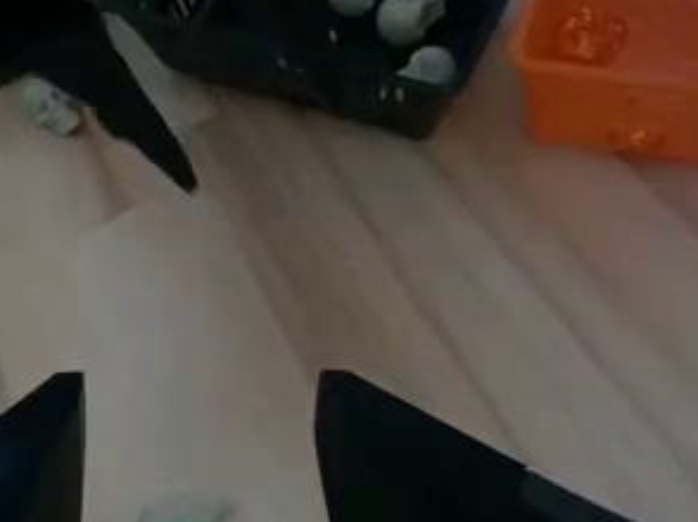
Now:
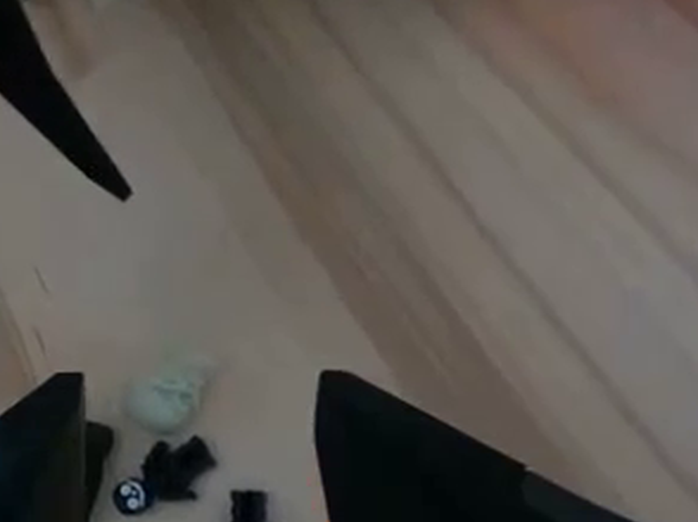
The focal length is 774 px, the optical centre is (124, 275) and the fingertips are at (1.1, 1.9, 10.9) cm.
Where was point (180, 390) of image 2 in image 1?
out of view
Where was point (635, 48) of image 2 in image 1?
[630, 238]
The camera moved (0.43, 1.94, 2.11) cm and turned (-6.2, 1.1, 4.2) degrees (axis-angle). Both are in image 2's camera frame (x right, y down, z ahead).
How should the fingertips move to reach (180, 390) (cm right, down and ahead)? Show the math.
Same point in image 1: out of view, so can't triangulate
Depth by eye ≈ 25.4 cm
Right of the camera = (x - centre x) * depth / focal length = (180 - 124) * 25.4 / 774 = 1.8 cm
Down from the camera = (y - centre y) * depth / focal length = (390 - 275) * 25.4 / 774 = 3.8 cm
Offset = (right, down, depth) - fingertips = (1.8, 3.8, 25.4) - (1.1, 1.9, 10.9) = (0.7, 1.9, 14.5) cm
Between the fingers? no
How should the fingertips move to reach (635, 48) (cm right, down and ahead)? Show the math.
Same point in image 1: (630, 238)
Lens distortion: small
With the camera's turn undone = (630, 238) rotated by (6.2, -1.1, -4.2) degrees = (609, 118)
Disparity in y = 118 - 48 = 70 px
Pixels from centre = 118 - 275 = -157 px
Depth = (focal length * move down - pixels from centre * move ahead) / disparity = (774 * 1.94 - (-157) * 2.11) / 70 = (1501.56 - (-331.27)) / 70 = 1832.83 / 70 = 26.2 cm
Right of the camera ≈ 17.6 cm
Down from the camera ≈ -7.8 cm
Offset = (right, down, depth) - fingertips = (17.6, -7.8, 26.2) - (1.1, 1.9, 10.9) = (16.5, -9.7, 15.3) cm
Between the fingers? no
